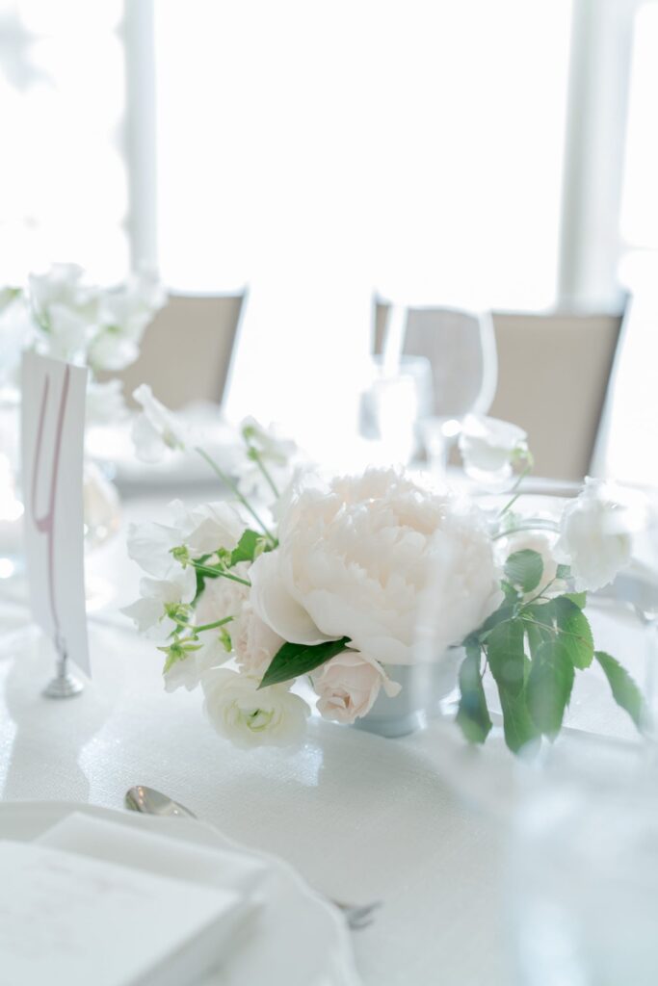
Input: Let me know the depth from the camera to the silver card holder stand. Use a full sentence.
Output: The estimated depth of the silver card holder stand from the camera is 37.9 in.
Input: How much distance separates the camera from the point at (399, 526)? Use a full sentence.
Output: From the viewpoint of this photo, the point at (399, 526) is 30.5 in away.
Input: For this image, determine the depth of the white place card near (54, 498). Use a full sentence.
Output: From where the picture was taken, the white place card near (54, 498) is about 37.4 in away.
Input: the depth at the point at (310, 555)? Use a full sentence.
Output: Along the camera's viewing axis, the point at (310, 555) is 30.0 in out.
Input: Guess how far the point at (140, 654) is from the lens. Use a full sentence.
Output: From the lens, the point at (140, 654) is about 40.5 in away.
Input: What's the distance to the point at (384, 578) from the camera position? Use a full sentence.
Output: The picture puts the point at (384, 578) at a depth of 30.0 in.
